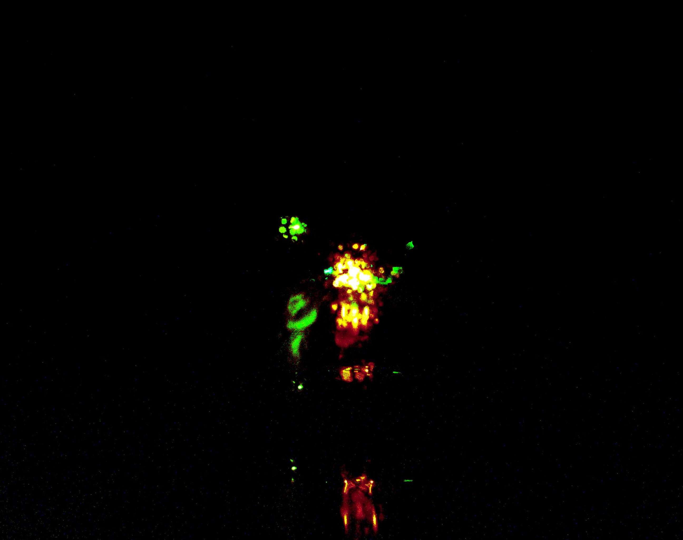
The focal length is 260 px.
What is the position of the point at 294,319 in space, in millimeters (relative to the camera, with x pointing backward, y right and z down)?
(-7816, -1594, 1526)

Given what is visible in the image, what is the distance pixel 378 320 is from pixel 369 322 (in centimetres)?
61

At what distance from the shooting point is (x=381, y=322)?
734cm

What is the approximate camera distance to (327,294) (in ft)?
50.1

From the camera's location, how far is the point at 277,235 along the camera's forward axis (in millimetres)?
24462

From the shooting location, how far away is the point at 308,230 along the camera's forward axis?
29.4m

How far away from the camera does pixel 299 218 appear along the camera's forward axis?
83.6 feet

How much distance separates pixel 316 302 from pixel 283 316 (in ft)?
11.2

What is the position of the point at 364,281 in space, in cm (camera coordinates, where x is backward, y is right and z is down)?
(-1556, 112, 80)

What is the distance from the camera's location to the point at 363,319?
25.6 feet

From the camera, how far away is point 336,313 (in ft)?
29.1

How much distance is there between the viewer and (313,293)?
645 inches

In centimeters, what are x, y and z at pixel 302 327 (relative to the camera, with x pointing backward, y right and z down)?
(-672, -114, 153)

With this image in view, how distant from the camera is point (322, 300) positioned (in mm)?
12758
